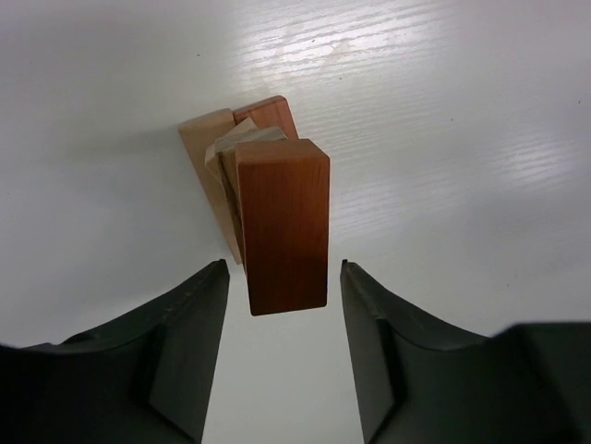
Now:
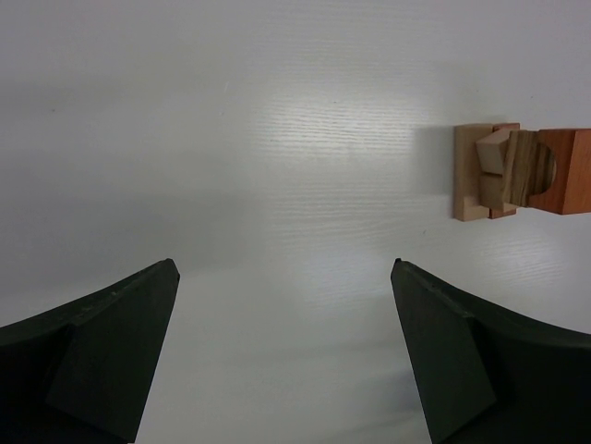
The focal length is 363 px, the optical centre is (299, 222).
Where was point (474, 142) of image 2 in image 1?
[204, 150]
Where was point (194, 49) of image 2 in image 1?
out of view
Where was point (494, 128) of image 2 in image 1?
[236, 118]
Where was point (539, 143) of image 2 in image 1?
[222, 176]
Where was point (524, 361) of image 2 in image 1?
on the gripper
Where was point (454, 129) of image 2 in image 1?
[179, 131]
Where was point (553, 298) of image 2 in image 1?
[440, 314]
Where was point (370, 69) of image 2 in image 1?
out of view
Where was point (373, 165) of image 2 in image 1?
[59, 214]
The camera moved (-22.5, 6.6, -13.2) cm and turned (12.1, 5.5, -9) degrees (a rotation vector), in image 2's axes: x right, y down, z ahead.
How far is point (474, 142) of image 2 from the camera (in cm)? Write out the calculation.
In image 1: (204, 150)
Lens distortion: small
Corrected for the turn = (204, 150) rotated by (-12.1, -5.5, 9) degrees = (175, 210)
Disparity in x = 175 - 474 = -299 px
Pixels from centre = 175 - 299 = -124 px
Depth = (focal length × move right - pixels from centre × move ahead) / disparity = (363 × (-22.5) - (-124) × (-13.2)) / (-299) = (-8167.5 - 1636.8) / (-299) = -9804.3 / (-299) = 32.8 cm
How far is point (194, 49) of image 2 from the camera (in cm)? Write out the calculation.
In image 1: out of view, so can't triangulate
Estimated depth ≈ 26.8 cm
